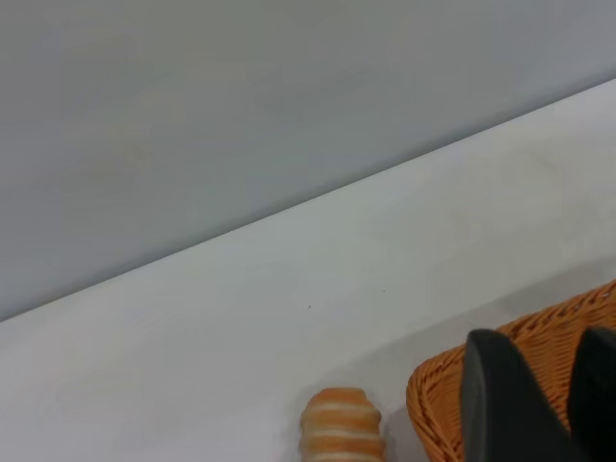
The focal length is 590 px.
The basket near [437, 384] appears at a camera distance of 0.404 m.
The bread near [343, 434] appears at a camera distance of 0.432 m.
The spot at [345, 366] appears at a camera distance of 0.509 m.
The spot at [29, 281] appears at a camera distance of 0.575 m.
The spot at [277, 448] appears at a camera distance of 0.465 m.
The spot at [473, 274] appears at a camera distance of 0.566 m.
